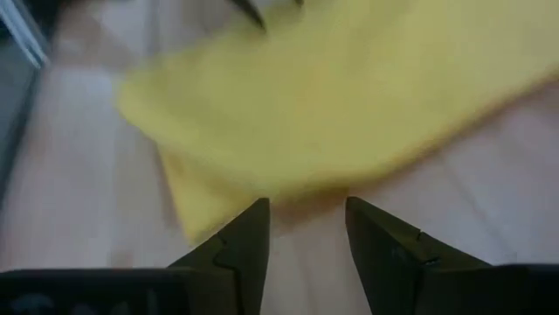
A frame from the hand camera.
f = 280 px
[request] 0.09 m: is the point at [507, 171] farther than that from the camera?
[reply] Yes
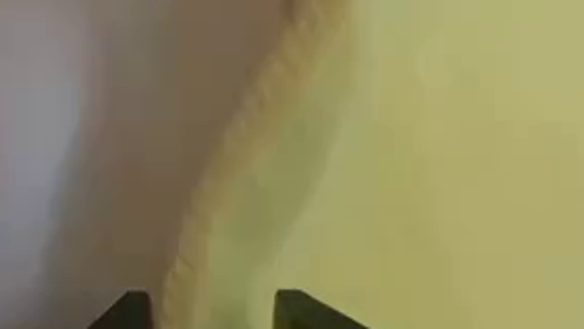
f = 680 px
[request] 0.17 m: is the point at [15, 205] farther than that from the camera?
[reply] No
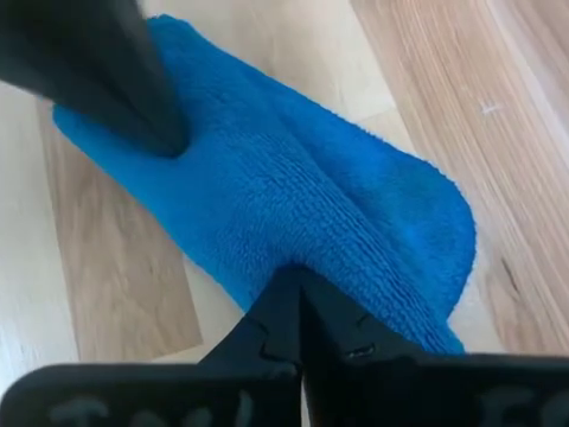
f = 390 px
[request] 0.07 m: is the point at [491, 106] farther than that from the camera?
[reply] Yes
